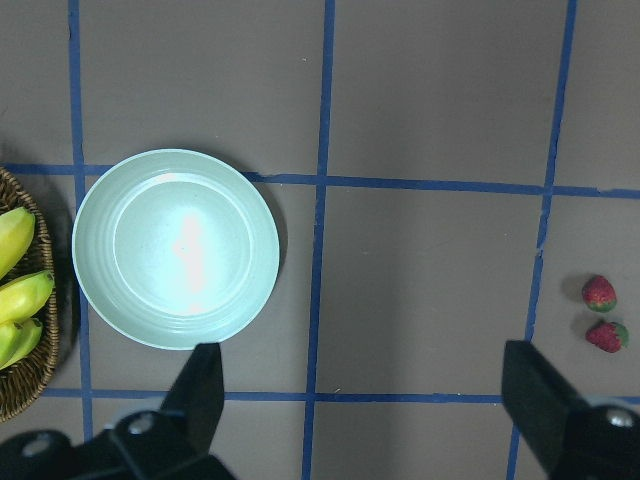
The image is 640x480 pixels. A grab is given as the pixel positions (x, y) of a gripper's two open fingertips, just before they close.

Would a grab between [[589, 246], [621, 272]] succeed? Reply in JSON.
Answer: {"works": false, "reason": "misses"}

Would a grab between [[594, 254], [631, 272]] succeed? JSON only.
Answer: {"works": false, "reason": "misses"}

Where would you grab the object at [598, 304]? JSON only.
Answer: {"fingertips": [[565, 297], [621, 295]]}

